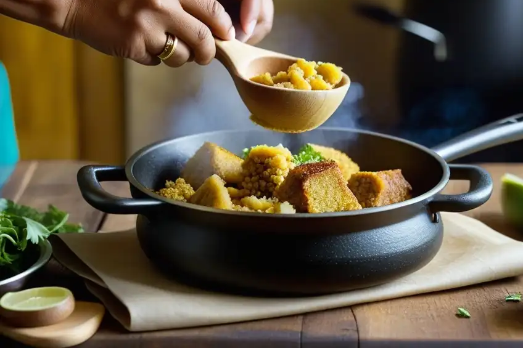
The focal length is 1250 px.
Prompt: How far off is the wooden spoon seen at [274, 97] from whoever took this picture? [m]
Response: About 1.028 meters from the camera.

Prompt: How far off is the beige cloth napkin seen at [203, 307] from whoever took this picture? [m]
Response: About 0.910 meters from the camera.

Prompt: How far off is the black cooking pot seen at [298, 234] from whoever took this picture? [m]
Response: About 0.909 meters from the camera.

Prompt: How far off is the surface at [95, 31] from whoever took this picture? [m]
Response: About 0.992 meters from the camera.

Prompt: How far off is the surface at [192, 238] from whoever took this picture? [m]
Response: About 0.926 meters from the camera.

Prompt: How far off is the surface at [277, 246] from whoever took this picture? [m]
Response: About 0.911 meters from the camera.

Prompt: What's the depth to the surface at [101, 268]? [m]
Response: Around 0.962 meters.

